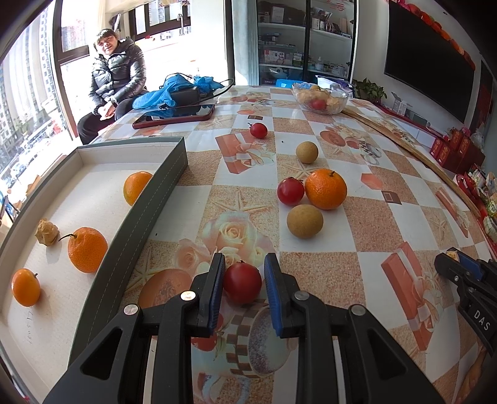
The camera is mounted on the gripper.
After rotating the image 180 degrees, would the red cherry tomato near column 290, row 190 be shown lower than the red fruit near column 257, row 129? no
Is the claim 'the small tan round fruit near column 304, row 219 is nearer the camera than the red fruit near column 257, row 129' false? no
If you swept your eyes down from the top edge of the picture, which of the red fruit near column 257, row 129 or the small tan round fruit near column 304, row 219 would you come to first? the red fruit
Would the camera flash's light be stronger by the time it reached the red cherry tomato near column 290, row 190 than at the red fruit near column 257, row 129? yes
